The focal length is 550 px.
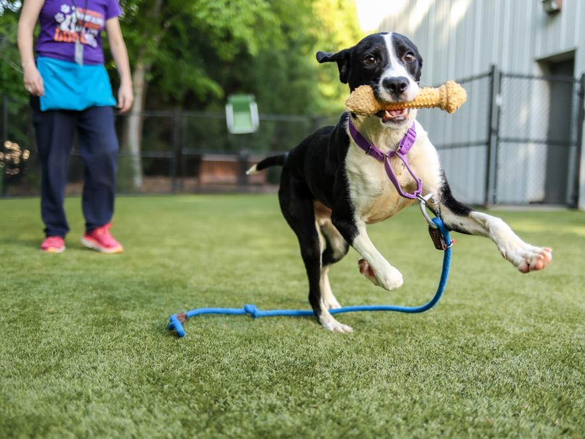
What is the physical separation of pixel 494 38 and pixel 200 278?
896cm

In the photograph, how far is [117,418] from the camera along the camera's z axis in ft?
4.58

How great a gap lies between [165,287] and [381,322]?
132cm

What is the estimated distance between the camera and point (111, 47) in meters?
4.27

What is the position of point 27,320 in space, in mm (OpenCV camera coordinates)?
(-1097, 419, 2282)

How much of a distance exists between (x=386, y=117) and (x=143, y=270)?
217 centimetres

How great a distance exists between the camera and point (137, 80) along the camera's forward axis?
48.8 feet

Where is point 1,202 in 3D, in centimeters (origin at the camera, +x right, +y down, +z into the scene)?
(-481, -28, 912)

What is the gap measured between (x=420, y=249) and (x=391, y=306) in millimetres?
2396

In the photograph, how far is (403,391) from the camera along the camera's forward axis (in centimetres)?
159

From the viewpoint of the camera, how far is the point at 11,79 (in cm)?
889

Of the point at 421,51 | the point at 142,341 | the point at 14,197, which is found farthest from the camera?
the point at 421,51

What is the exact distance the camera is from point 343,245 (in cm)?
280

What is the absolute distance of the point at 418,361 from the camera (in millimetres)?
1865

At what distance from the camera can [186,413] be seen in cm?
143

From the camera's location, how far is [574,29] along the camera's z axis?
28.3 ft

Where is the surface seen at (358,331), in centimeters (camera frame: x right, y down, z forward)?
(28, 47, 231)

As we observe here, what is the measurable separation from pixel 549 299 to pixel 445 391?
1.53 metres

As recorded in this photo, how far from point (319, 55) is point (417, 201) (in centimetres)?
78

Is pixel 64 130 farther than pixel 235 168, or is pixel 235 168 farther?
pixel 235 168

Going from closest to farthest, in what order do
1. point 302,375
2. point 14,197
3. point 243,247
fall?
point 302,375, point 243,247, point 14,197

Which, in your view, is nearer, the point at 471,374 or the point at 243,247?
the point at 471,374

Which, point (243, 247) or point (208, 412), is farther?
point (243, 247)
